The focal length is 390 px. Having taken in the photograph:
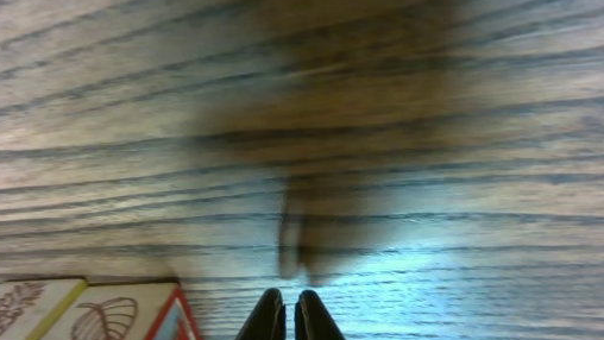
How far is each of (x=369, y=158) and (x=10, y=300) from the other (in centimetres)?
11.1

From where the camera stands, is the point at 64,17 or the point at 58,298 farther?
the point at 58,298

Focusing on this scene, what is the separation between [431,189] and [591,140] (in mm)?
32

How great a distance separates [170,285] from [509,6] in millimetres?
105

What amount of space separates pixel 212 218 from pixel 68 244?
4.6cm

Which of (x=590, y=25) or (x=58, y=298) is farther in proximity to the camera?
(x=58, y=298)

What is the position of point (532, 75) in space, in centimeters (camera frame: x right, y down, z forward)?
(4.4, -1.8, 7.5)

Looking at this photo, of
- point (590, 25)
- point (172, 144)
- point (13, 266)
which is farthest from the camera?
point (13, 266)

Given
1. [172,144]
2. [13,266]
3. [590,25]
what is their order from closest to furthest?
1. [590,25]
2. [172,144]
3. [13,266]

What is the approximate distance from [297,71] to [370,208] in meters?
0.036

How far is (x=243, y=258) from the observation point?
10.2 cm

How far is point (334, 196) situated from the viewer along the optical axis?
0.300 ft

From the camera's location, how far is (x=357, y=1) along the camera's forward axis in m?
0.073

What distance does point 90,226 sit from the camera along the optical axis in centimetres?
10.4

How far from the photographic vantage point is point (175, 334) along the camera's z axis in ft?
0.340

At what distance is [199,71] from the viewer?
0.082 meters

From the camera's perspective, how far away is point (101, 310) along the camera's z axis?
10.2 cm

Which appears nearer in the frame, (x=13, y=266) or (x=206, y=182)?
(x=206, y=182)

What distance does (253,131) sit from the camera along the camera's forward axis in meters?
0.087

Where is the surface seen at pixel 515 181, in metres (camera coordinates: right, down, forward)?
(0.046, 0.002, 0.084)

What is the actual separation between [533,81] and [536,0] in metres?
0.015

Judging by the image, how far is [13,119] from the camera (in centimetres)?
9.3

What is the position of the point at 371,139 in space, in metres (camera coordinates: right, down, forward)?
(0.015, -0.007, 0.084)
